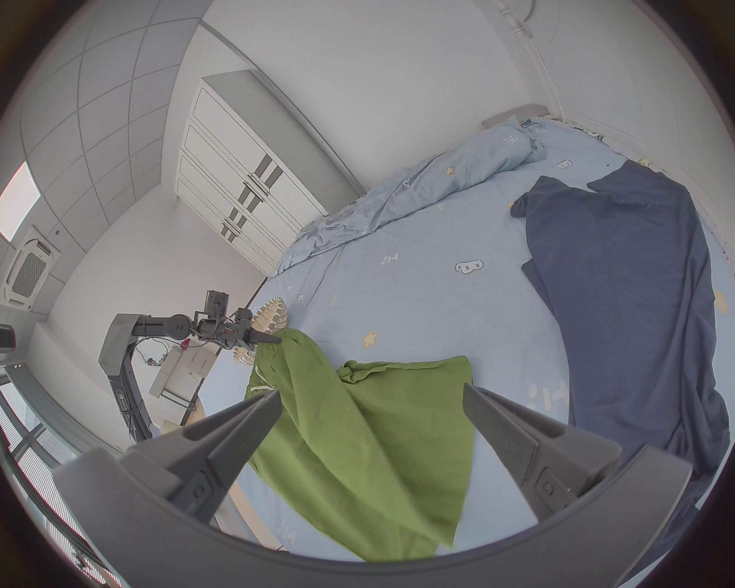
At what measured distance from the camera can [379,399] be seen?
27.4 cm

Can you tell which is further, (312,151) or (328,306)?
(312,151)

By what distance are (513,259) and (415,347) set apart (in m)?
0.227

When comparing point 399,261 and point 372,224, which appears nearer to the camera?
point 399,261

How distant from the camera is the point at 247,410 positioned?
0.066 metres

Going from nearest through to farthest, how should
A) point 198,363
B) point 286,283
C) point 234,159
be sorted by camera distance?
point 286,283 → point 234,159 → point 198,363

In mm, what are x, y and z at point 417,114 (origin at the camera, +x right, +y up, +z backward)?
(364, 1284, -1087)

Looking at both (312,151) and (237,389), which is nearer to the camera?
(237,389)

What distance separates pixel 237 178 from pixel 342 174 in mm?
934

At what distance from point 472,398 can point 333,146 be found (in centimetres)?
194.1

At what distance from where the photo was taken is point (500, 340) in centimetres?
23.1

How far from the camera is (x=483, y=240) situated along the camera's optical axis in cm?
35.9

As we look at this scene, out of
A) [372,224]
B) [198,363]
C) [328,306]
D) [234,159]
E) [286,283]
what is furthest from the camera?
[198,363]

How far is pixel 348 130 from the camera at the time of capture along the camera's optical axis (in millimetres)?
1322

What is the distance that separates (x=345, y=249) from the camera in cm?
78.7

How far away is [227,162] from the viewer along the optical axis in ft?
4.065

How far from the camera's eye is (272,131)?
44.27 inches

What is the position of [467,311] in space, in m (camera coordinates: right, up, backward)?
(0.160, -0.026, -0.291)

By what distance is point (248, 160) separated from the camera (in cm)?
120.3

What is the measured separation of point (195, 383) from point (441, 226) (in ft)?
12.648

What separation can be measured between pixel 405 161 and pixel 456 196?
1.174 metres

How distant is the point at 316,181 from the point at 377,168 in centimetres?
54.0

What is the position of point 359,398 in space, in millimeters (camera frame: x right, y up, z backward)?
(-11, -161, -286)
